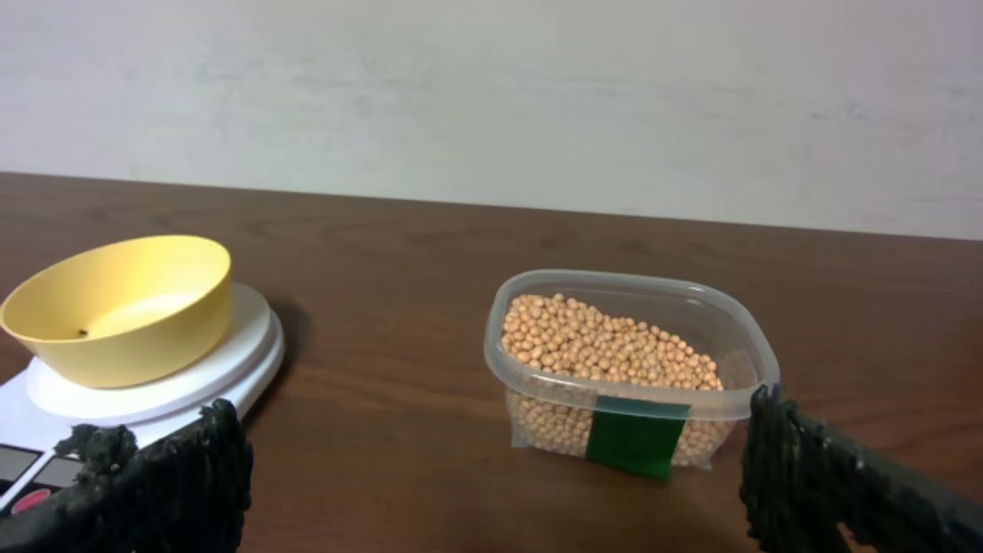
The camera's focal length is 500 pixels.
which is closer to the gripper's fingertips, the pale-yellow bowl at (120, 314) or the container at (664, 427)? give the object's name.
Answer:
The container
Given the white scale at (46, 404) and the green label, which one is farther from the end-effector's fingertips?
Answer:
The white scale
